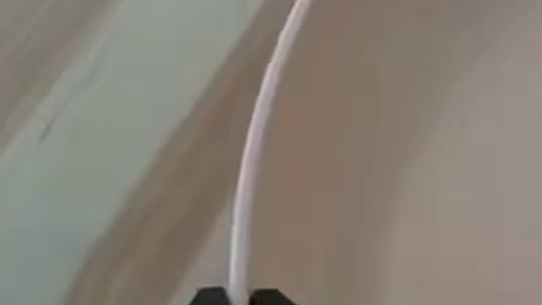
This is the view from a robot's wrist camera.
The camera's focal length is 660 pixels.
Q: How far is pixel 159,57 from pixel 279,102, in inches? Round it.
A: 1 in.
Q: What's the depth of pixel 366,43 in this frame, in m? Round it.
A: 0.12 m.
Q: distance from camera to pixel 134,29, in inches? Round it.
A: 5 in.
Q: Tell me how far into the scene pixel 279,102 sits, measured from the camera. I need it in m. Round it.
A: 0.11 m.
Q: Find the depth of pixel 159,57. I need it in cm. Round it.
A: 12 cm.
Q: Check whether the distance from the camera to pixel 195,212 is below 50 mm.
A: No.
